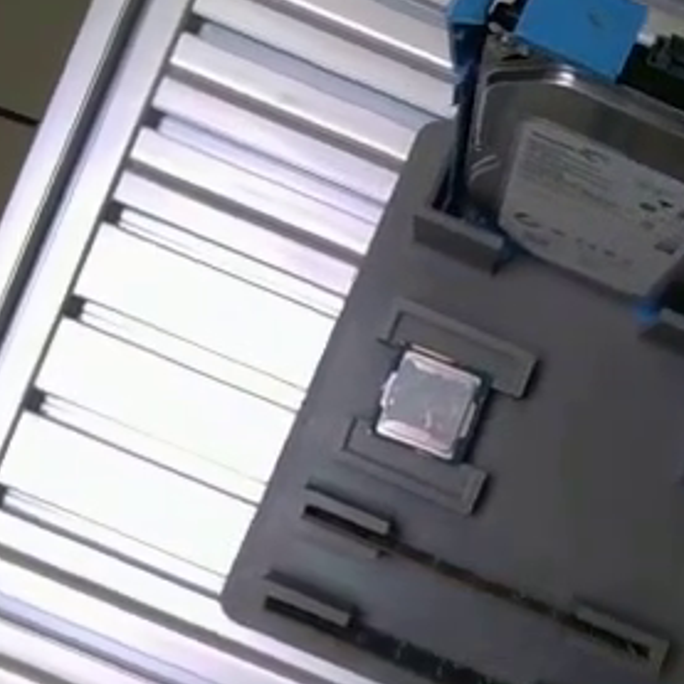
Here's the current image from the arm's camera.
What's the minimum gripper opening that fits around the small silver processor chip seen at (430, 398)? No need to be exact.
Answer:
0.04 m.
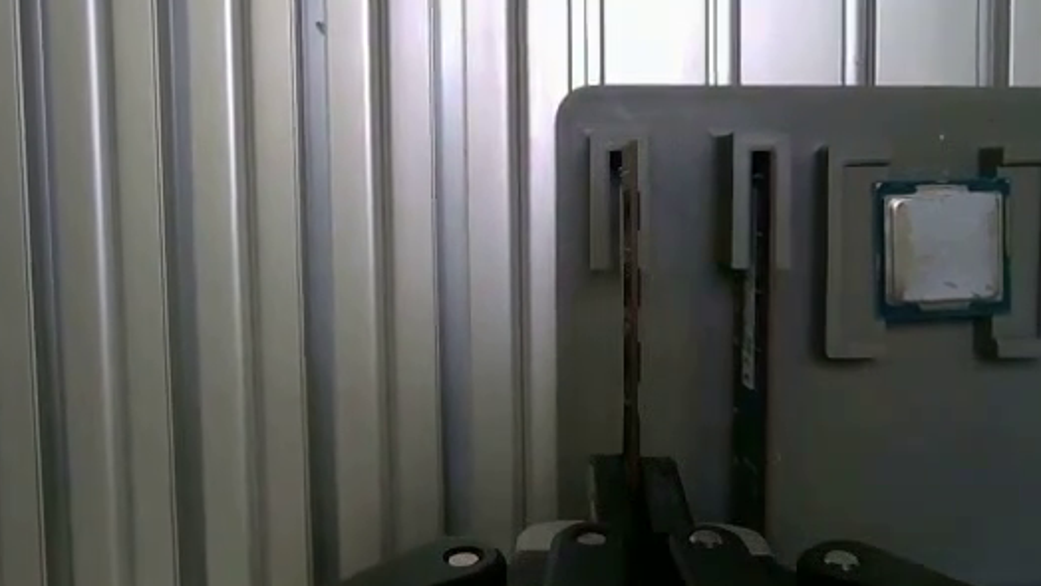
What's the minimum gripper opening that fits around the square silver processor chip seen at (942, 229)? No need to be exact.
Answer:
0.03 m.
